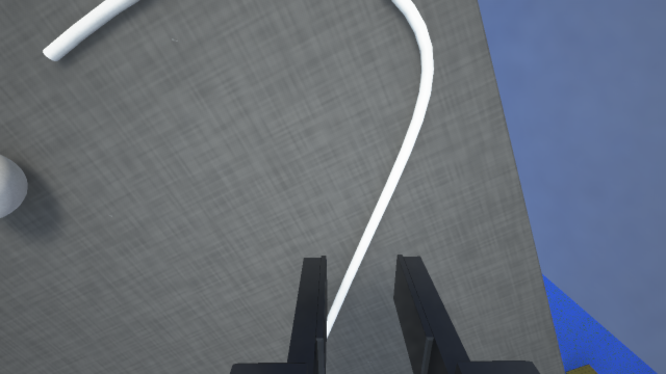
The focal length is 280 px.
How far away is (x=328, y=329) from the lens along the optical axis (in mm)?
209

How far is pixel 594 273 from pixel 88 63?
2.550 feet

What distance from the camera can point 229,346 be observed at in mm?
219

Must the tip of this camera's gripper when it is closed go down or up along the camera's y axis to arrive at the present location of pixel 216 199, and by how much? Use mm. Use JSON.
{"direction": "up", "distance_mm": 28}

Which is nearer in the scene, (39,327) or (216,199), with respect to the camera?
(216,199)

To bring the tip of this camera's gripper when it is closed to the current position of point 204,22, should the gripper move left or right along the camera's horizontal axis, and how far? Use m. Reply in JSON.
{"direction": "left", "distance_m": 0.075}

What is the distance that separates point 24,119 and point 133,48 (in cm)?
7.5

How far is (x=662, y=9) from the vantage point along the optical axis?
27.0 cm

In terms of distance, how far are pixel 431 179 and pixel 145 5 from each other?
7.06 inches

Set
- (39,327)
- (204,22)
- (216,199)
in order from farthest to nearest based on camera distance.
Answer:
(39,327) → (216,199) → (204,22)

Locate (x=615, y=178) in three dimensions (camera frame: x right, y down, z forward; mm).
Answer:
(404, -13, 402)

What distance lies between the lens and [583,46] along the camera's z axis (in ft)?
1.188

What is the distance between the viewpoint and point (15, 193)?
0.148 metres

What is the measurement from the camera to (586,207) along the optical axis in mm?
484

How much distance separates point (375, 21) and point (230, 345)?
0.243 m

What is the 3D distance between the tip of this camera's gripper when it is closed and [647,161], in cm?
45.0

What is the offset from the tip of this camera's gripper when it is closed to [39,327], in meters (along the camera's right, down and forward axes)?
(-0.224, 0.066, 0.093)

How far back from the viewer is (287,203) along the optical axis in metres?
0.178

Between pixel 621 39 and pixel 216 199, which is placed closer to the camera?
pixel 216 199

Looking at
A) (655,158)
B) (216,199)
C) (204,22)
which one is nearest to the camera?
(204,22)

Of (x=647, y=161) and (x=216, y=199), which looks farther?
(x=647, y=161)

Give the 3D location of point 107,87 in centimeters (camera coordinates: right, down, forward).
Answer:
(-12.0, -5.3, 15.0)

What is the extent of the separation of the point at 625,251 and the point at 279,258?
22.04 inches

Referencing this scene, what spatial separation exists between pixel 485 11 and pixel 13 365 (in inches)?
29.68

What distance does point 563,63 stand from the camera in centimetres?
40.2

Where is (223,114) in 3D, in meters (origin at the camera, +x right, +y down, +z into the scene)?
(-0.061, -0.040, 0.157)

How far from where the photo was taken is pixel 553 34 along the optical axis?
0.398m
